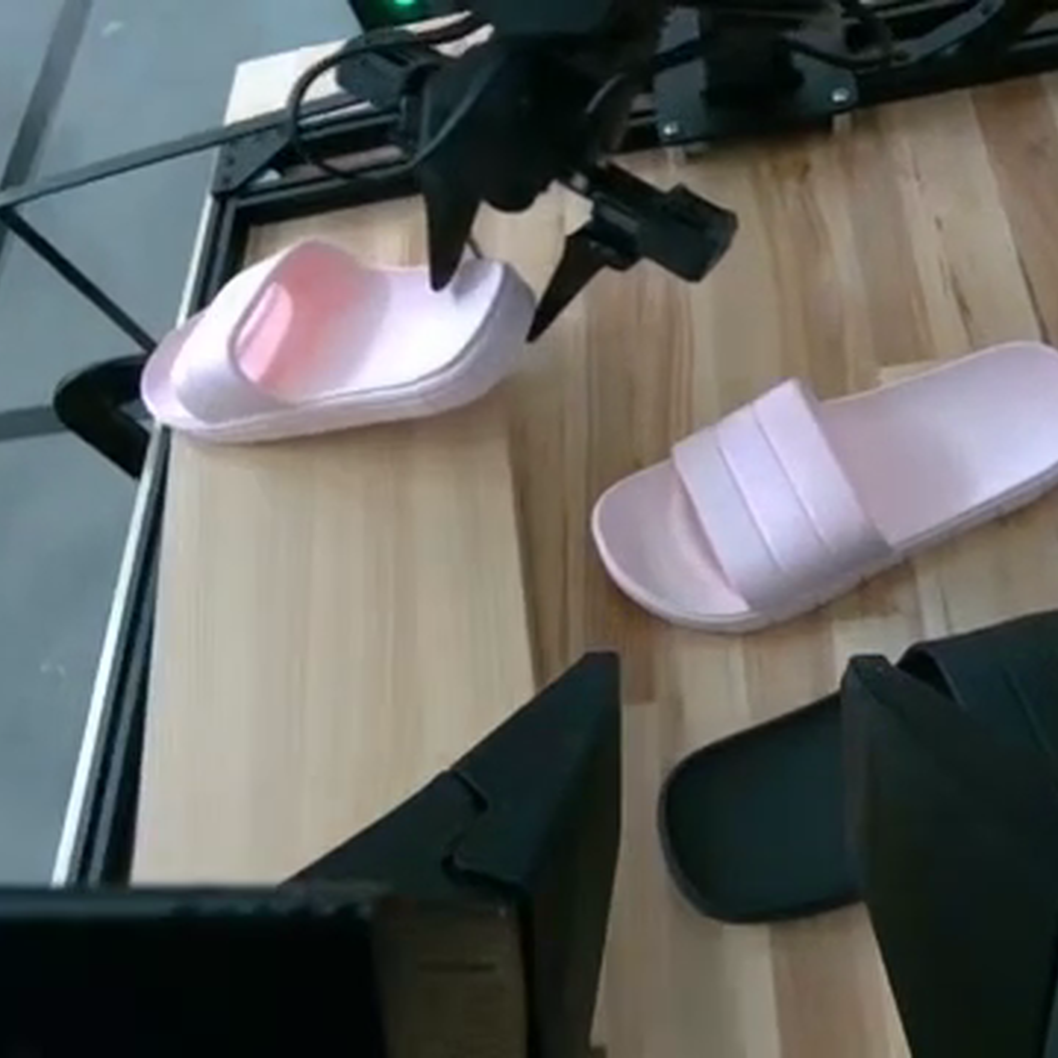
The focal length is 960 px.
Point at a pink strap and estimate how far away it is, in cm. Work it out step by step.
Pixel: (792, 539)
Opposite edges: (732, 415), (820, 588)
Apparent size = sqrt((820 - 732)^2 + (588 - 415)^2) = 194 px
Real size ≈ 9.4 cm
Depth = focal length * real size / apparent size = 960 * 9.4 / 194 = 46.5 cm
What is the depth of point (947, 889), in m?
0.08
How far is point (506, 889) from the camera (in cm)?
5.7
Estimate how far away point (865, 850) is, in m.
0.10
